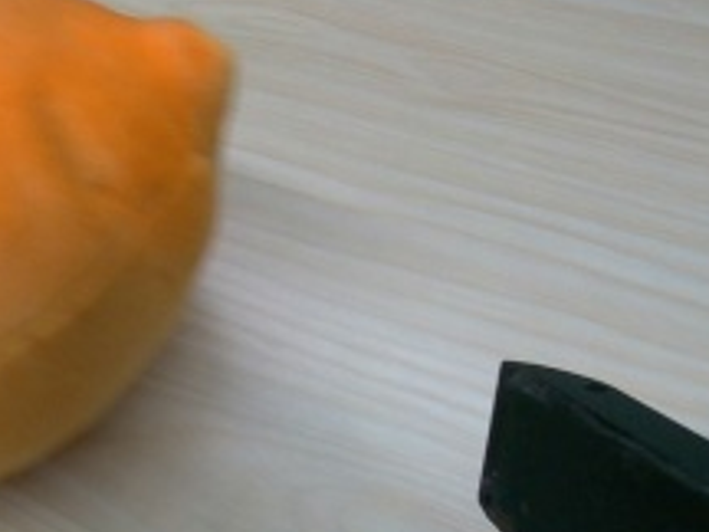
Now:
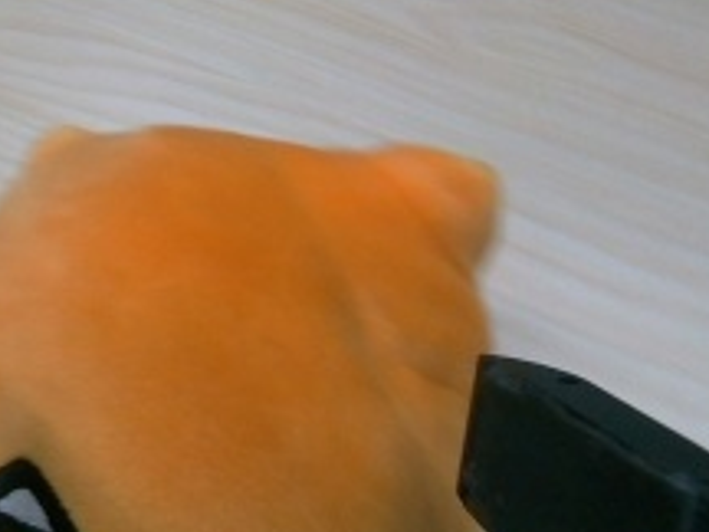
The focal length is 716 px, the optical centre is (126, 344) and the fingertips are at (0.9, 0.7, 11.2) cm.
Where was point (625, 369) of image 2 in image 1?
[359, 271]
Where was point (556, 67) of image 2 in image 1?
[287, 39]
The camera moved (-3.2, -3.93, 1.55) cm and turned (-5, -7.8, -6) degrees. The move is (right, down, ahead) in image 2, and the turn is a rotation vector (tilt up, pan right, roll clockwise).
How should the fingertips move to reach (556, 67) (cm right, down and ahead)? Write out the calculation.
Same point in image 1: (287, 39)
Lens distortion: small
With the camera's turn undone = (287, 39) rotated by (5, 7.8, 6) degrees = (441, -28)
Parallax in x = 441 - 556 = -115 px
Pixels from centre = 441 - 126 = 315 px
Depth = (focal length · move right - pixels from centre · move ahead) / parallax = (716 · (-3.2) - 315 · 1.55) / (-115) = (-2291.2 - 488.25) / (-115) = -2779.45 / (-115) = 24.2 cm
Right of the camera ≈ 14.7 cm
Down from the camera ≈ -9.5 cm
From the fingertips = (right, down, depth) - fingertips = (14.7, -9.5, 24.2) - (0.9, 0.7, 11.2) = (13.8, -10.2, 13.0) cm
Would the fingertips close on that exact spot? no
